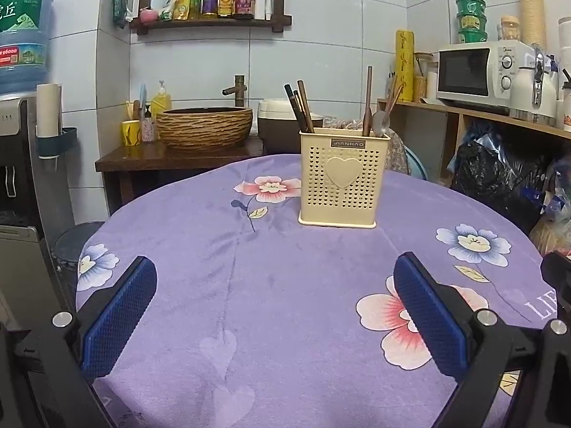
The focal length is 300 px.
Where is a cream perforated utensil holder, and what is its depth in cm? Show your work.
Position in the image: (342, 163)
Edges: (301, 176), (381, 179)
Apparent size = sqrt((381 - 301)^2 + (179 - 176)^2) = 80 px
Physical size: about 12.9 cm
Distance = focal length * physical size / apparent size = 300 * 12.9 / 80 = 48.4 cm
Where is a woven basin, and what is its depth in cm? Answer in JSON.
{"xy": [192, 128], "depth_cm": 97.5}
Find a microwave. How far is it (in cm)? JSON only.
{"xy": [476, 74], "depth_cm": 89.1}
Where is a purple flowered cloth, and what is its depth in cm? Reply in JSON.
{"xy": [275, 352], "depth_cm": 23.3}
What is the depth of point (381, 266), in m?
0.365
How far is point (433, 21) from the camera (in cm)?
119.7
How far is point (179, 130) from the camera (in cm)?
98.5
